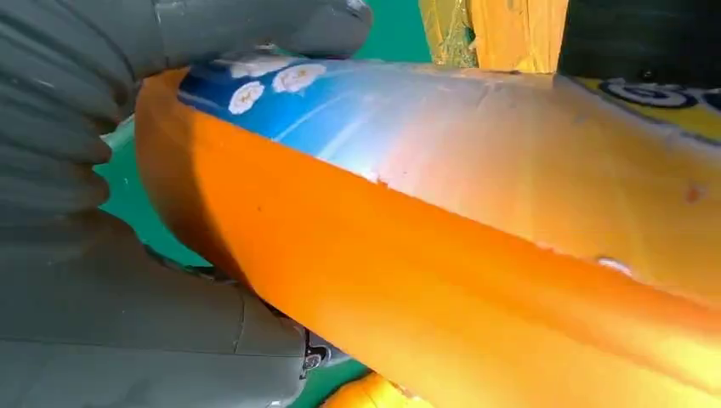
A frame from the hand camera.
[request] Range to the spot at pixel (348, 377)? (in cm) Tell me briefly.
[reply] Depth: 40.2 centimetres.
